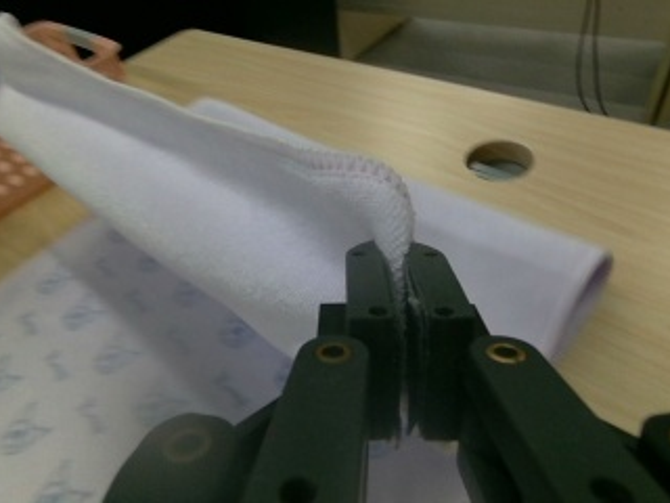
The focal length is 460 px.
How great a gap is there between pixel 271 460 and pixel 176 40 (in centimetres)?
72.4

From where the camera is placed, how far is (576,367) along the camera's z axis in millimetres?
219

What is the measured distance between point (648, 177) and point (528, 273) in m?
0.132

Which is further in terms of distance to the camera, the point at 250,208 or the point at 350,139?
the point at 350,139

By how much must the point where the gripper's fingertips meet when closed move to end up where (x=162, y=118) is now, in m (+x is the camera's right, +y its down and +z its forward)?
(-0.081, -0.059, 0.070)

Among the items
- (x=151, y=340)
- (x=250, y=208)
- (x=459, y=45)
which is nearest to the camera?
(x=250, y=208)

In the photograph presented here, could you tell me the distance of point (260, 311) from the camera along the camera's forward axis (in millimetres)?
130

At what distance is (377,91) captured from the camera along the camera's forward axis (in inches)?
17.46

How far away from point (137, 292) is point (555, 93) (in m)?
1.510

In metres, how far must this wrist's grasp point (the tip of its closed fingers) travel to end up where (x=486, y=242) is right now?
0.172

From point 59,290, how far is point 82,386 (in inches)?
3.83

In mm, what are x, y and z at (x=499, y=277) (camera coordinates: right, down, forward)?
(90, 14, 246)

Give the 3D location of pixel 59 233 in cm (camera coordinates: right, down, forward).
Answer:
(-23.0, -1.5, 38.7)

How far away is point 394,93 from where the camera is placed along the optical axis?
0.433 metres

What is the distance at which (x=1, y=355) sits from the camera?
30.6 centimetres

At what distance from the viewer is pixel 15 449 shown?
0.256 m

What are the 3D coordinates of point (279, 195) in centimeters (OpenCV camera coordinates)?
(-1.6, -1.6, 13.6)

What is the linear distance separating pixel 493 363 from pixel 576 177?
29.1cm

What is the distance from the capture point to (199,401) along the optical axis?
25.2 centimetres

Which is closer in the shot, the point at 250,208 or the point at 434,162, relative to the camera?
the point at 250,208

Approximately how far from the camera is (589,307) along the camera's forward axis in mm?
239

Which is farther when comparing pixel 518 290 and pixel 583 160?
pixel 583 160

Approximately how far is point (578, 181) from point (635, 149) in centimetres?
5.3

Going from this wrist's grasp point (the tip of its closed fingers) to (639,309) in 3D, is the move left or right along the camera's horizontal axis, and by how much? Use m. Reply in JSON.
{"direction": "right", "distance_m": 0.148}

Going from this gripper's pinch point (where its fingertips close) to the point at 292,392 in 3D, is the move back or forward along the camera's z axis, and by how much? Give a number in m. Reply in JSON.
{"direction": "back", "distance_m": 0.053}

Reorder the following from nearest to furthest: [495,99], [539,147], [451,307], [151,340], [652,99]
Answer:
[451,307] < [151,340] < [539,147] < [495,99] < [652,99]

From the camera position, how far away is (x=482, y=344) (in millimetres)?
69
